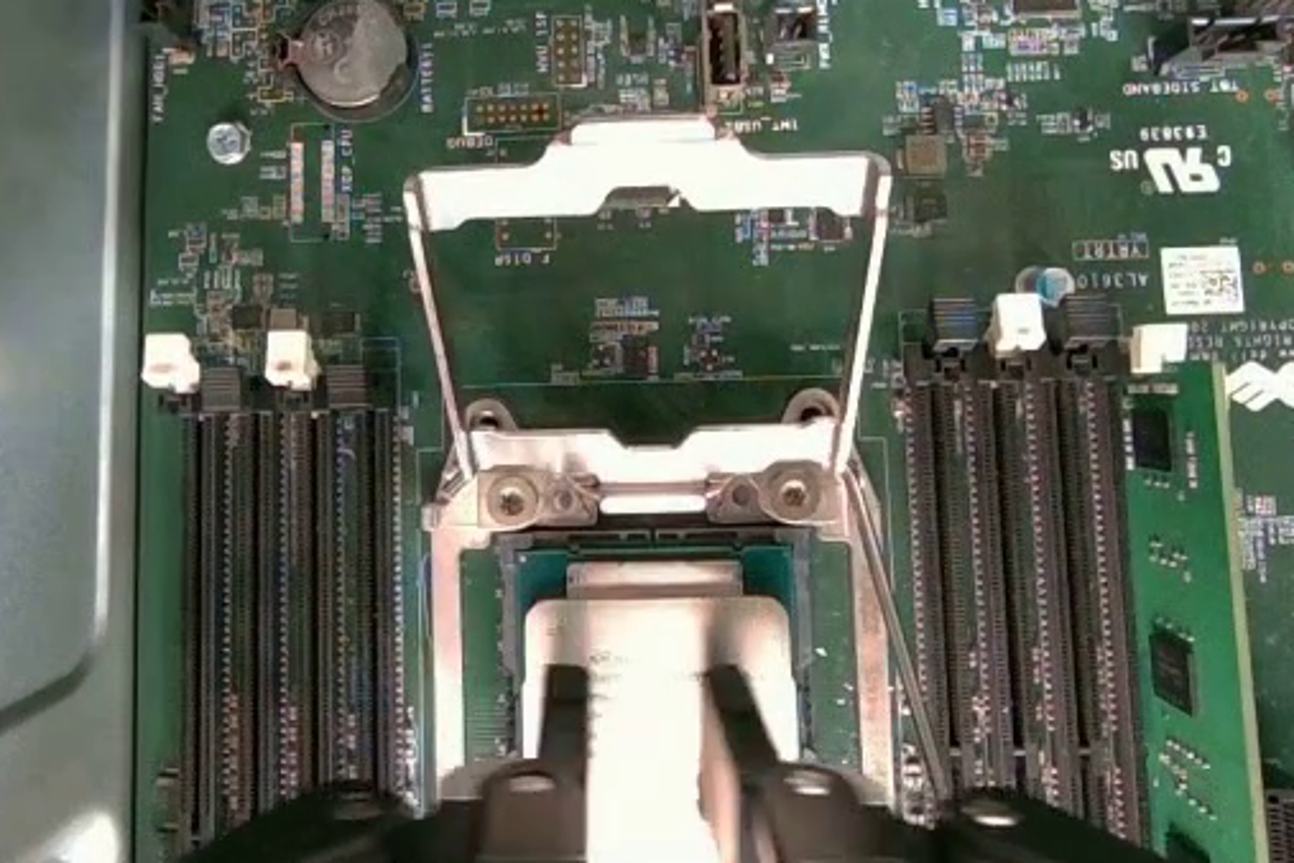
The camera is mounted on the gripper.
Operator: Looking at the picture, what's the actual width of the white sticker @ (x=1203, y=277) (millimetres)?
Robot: 13 mm
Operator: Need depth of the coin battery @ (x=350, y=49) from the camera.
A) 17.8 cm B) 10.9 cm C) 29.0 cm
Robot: A) 17.8 cm
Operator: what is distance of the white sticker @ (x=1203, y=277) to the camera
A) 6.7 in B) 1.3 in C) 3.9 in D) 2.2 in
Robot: A) 6.7 in
